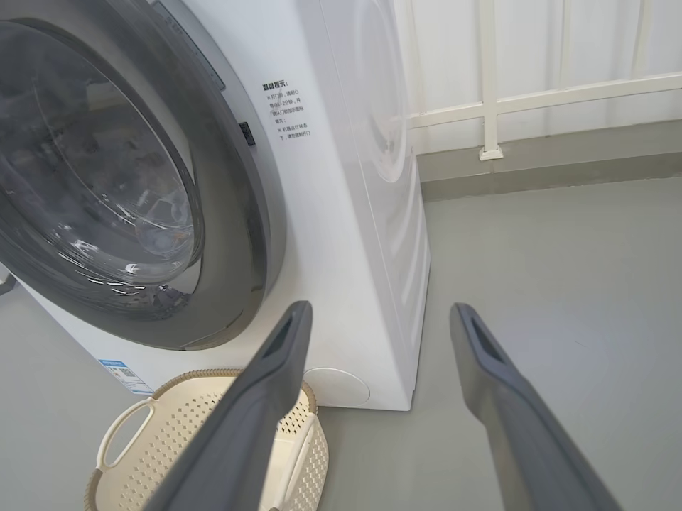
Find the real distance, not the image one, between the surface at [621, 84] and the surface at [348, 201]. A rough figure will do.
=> about 0.92m
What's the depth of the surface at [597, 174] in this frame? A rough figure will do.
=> about 0.84m
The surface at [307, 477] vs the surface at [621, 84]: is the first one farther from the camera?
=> no
